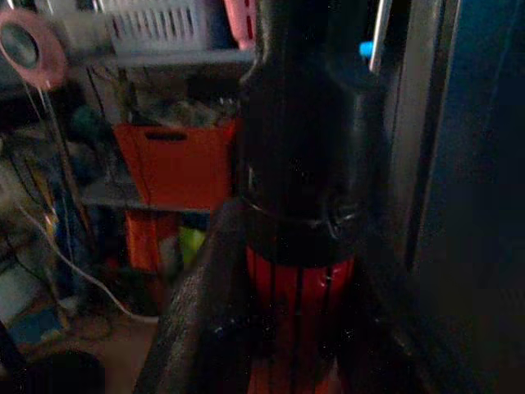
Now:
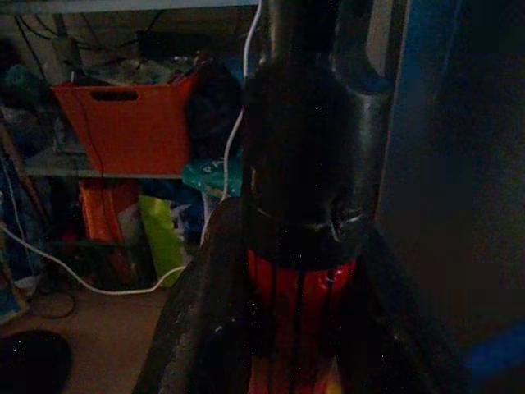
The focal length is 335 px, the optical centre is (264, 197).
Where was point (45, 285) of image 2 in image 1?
[86, 307]
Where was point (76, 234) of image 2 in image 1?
[119, 260]
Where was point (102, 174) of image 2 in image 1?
[148, 206]
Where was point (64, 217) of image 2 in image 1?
[109, 243]
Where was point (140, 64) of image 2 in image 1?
[189, 105]
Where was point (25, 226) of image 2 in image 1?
[75, 250]
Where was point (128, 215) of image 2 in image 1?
[168, 246]
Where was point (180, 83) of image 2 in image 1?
[226, 125]
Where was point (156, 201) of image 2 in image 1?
[195, 233]
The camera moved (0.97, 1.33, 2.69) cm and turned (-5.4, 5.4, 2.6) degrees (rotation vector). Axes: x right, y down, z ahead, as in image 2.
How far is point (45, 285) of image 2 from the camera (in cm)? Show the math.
Match in image 1: (86, 307)
Lens distortion: small
Without the rotation = (86, 307) rotated by (5.4, -5.4, -2.6) degrees = (54, 287)
Disparity in x = 54 - 45 = 9 px, too small to triangulate
Depth ≈ 100.4 cm
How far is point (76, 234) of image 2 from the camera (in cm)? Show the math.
Match in image 1: (119, 260)
Lens distortion: small
Without the rotation = (119, 260) rotated by (5.4, -5.4, -2.6) degrees = (85, 237)
Disparity in x = 85 - 76 = 9 px, too small to triangulate
Depth ≈ 92.5 cm
